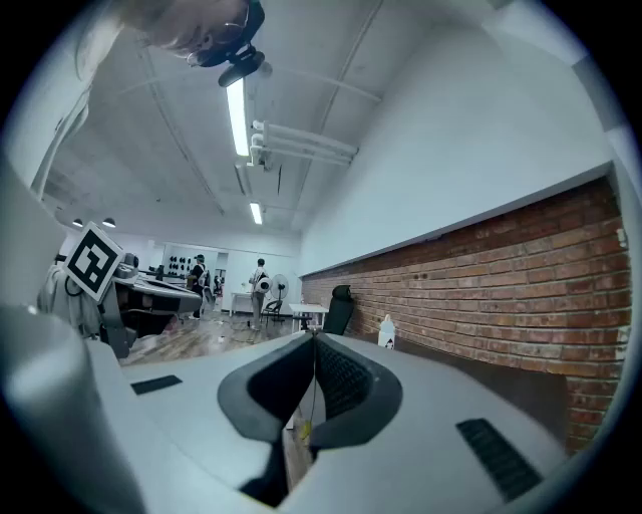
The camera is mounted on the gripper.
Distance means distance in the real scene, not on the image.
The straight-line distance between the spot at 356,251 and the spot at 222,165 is ten feet.
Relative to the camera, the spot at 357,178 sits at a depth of five feet.
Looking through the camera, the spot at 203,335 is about seven feet away.
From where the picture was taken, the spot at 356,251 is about five feet away.
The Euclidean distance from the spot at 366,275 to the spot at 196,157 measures twelve feet.
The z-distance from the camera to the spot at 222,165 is eight feet.
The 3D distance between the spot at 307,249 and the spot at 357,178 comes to eight feet.
